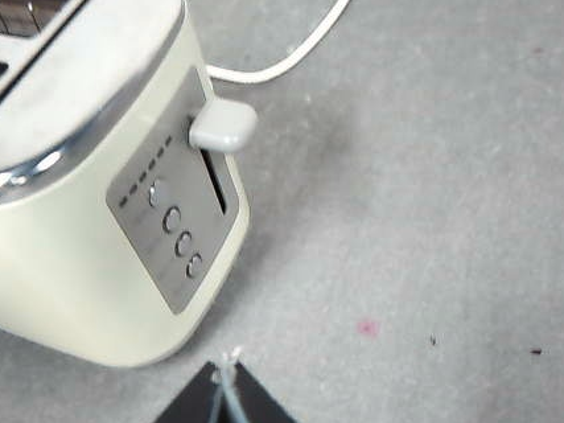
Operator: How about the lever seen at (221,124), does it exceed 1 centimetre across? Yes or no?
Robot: Yes
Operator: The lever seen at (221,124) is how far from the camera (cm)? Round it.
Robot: 28 centimetres
